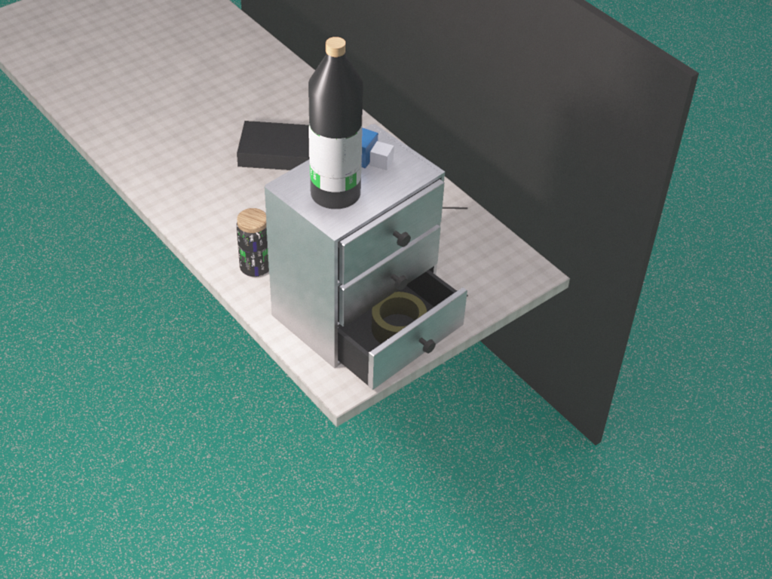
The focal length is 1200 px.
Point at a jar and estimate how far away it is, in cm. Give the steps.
Location: (252, 242)
Edges: (250, 208), (254, 276)
Size in the image = √((254 - 250)² + (276 - 208)²) = 68 px
Actual size ≈ 14.1 cm
Depth = focal length · actual size / size in the image = 1200 · 14.1 / 68 = 248.8 cm
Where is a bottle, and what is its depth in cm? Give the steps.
Location: (335, 129)
Edges: (309, 123), (362, 123)
Size in the image = 362 - 309 = 53 px
Actual size ≈ 8.6 cm
Depth = focal length · actual size / size in the image = 1200 · 8.6 / 53 = 194.7 cm
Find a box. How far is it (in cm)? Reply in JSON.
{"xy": [273, 145], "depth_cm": 263.6}
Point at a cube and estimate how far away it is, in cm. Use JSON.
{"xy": [381, 155], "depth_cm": 212.4}
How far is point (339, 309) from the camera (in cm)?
214.8
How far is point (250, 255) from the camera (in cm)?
236.2
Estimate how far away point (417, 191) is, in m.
2.116
